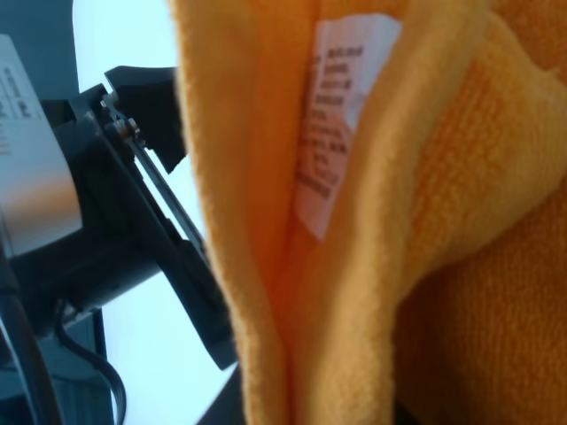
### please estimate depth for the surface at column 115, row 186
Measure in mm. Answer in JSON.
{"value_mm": 190}

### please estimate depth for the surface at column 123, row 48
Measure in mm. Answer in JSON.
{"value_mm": 443}

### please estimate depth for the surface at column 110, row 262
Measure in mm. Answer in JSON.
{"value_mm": 188}

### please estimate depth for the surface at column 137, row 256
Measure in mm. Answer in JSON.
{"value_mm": 191}

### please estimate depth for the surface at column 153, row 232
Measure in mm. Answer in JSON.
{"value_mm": 190}

